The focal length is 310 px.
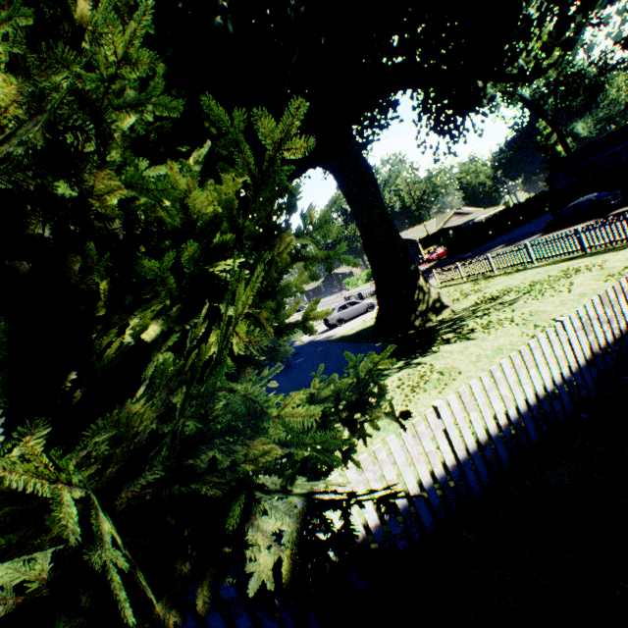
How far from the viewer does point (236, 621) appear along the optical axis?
3.36m

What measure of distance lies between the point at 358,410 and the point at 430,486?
1976 millimetres

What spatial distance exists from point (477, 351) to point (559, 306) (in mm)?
3293

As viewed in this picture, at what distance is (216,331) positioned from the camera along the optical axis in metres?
1.75

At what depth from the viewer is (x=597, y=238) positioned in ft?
46.9

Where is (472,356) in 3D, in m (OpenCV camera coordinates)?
(4.63, 1.25, 9.18)

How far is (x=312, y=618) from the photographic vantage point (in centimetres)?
361

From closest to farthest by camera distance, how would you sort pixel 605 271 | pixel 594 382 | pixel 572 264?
pixel 594 382, pixel 605 271, pixel 572 264

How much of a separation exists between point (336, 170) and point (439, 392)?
1191 centimetres

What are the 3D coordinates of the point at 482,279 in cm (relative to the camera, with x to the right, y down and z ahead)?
(1036, -214, 1933)

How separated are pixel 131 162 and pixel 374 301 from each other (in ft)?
84.9

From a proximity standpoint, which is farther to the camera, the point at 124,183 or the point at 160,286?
the point at 160,286

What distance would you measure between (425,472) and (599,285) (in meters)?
10.4

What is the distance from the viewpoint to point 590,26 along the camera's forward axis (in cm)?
2828

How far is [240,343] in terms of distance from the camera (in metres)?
1.25

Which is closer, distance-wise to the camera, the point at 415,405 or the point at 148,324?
the point at 148,324

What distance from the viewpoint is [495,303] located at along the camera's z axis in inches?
525

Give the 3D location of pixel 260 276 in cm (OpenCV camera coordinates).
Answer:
(-21, -15, 121)

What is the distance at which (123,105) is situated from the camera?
7.28 ft

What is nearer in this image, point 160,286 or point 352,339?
point 160,286

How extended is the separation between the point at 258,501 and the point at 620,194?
106 feet

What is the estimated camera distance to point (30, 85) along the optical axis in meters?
2.10

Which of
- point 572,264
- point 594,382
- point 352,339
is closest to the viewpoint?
point 594,382
